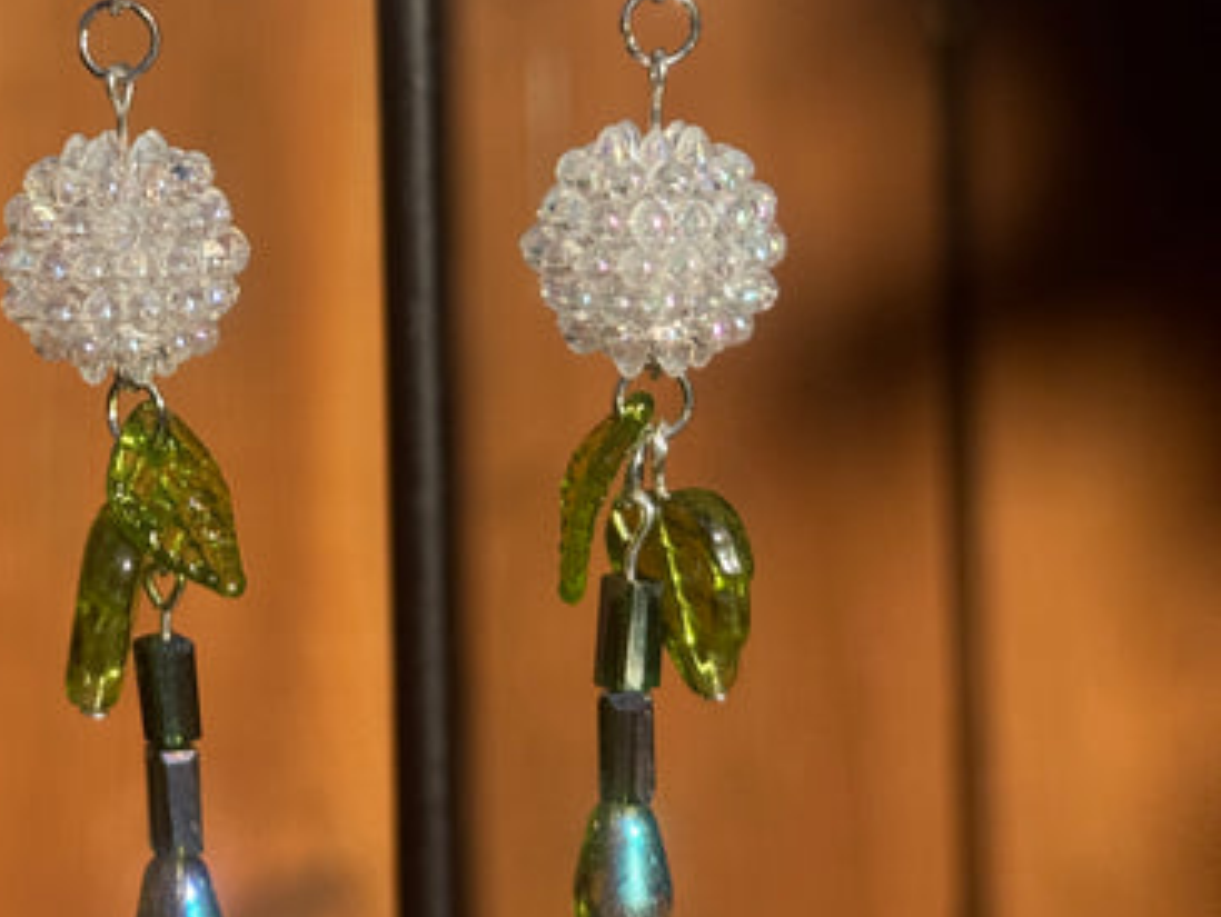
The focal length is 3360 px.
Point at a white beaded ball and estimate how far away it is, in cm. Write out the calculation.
Pixel: (655, 248)
Edges: (525, 245), (782, 248)
Apparent span = sqrt((782 - 525)**2 + (248 - 245)**2) = 257 px
Physical span ~ 1.6 cm
Depth = focal length * physical span / apparent span = 3360 * 1.6 / 257 = 20.9 cm
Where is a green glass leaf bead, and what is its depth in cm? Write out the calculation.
Pixel: (705, 588)
Edges: (698, 491), (712, 701)
Apparent span = sqrt((712 - 698)**2 + (701 - 491)**2) = 210 px
Physical span ~ 1.3 cm
Depth = focal length * physical span / apparent span = 3360 * 1.3 / 210 = 20.8 cm
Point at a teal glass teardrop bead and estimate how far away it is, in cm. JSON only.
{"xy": [622, 878], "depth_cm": 20.8}
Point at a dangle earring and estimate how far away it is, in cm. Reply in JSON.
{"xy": [165, 495], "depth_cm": 21.3}
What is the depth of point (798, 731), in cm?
26.8
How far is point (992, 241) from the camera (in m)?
0.266
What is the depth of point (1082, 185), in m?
0.265
